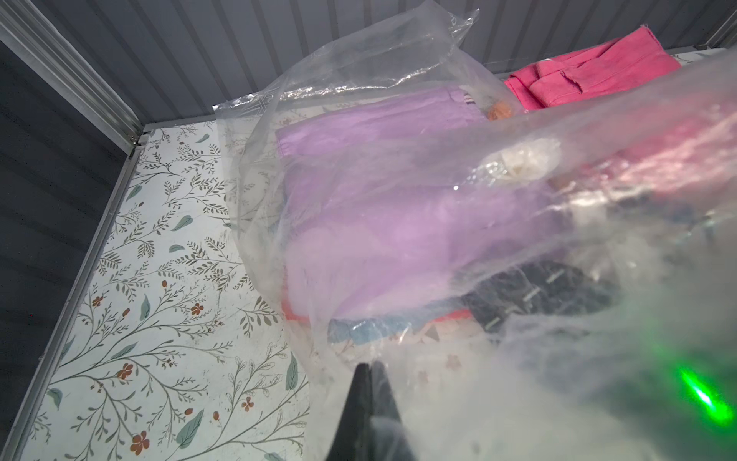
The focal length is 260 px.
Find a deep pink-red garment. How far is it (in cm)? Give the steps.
Position in the image: (610, 68)
Edge pixels: (517, 98), (662, 48)
Span in the image = √((662 - 517)² + (98 - 48)²) = 153 px
Real span ≈ 20.6 cm
Distance from the camera = focal length × real span / span in the image = 260 × 20.6 / 153 = 35.0 cm
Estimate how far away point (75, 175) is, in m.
0.424
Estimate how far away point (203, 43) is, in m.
0.421
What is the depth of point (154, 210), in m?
0.397
